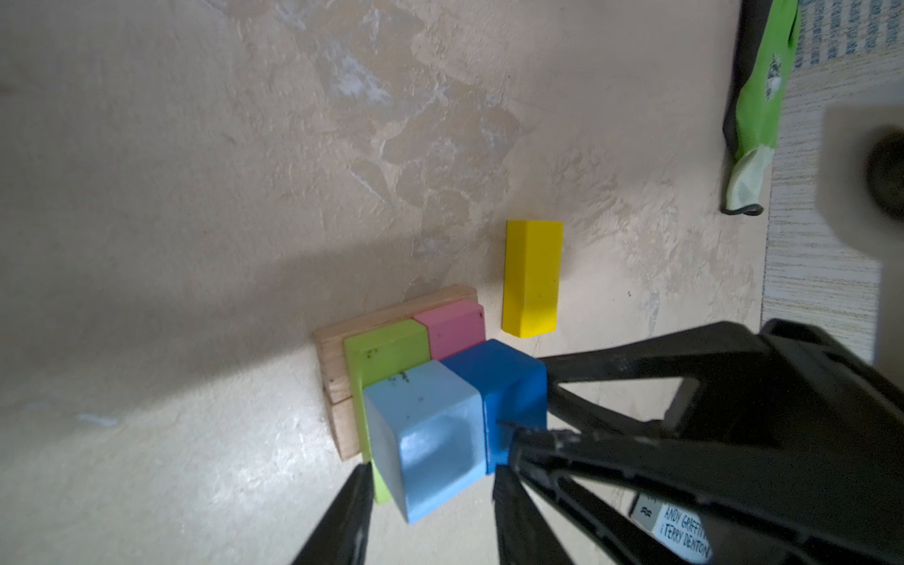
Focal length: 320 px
**Question:** Compute the left/right, up/down and forward/back components of the move to the yellow block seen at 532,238, in the hand frame. Measure in millimeters. No need to be exact.
**Answer:** Right: 54 mm, then up: 28 mm, then forward: 96 mm

**Question:** Within 10 mm, is the end effector aimed at the dark-blue cube seen at 500,371?
**Answer:** No

**Question:** How far is the light-blue cube seen at 425,408 from the end of the gripper fingers, in millimeters? No need to be exact.
**Answer:** 12 mm

